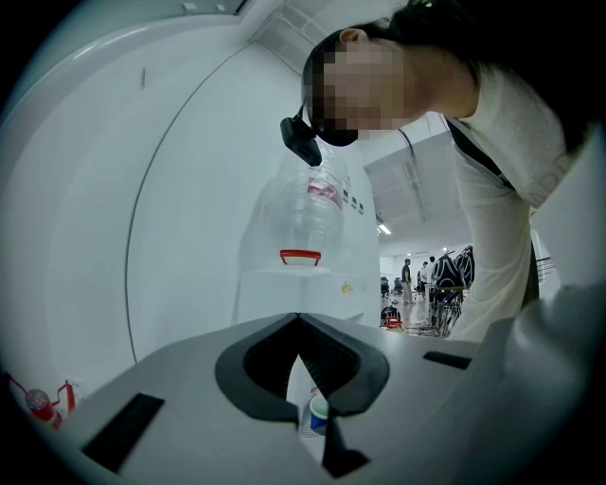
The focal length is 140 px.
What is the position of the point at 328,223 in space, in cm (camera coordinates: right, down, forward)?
(7.5, -5.5, 40.1)

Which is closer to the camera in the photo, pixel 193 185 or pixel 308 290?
pixel 308 290

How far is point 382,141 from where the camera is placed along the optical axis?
1.504 metres

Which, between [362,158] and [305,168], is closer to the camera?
[305,168]

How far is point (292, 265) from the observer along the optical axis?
1.352ft

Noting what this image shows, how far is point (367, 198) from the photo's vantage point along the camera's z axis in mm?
1507

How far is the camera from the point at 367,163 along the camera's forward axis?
64.31 inches

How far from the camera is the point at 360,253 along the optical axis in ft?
3.601

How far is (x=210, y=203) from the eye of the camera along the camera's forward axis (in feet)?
1.335

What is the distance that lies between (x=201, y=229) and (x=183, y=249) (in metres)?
0.079

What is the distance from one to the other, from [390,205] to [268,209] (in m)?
5.455

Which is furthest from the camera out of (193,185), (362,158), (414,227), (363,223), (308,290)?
(414,227)

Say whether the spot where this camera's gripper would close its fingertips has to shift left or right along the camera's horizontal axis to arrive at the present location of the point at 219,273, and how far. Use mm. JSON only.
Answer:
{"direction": "left", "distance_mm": 261}

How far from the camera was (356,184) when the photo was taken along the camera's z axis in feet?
4.364

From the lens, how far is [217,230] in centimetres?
41.2

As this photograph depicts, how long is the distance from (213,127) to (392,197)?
16.911ft

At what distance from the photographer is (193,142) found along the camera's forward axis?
37.2 centimetres

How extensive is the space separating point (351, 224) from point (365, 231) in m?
0.264

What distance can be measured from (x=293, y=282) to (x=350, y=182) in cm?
123.5

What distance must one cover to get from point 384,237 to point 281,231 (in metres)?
7.194

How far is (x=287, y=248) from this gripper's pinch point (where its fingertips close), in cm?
29.6

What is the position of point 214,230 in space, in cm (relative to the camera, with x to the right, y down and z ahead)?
(-27.3, -3.6, 40.6)

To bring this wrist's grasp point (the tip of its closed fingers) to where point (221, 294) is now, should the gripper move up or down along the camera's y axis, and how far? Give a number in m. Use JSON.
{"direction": "down", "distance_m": 0.105}

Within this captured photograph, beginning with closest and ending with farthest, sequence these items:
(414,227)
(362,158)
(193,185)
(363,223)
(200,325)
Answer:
(200,325), (193,185), (363,223), (362,158), (414,227)

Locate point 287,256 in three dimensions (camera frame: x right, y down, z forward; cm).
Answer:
(-4.0, 3.9, 39.4)

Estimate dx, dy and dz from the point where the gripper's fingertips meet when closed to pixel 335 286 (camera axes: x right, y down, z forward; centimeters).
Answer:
(6.6, 4.3, 18.8)

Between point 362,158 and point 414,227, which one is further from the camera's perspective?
point 414,227
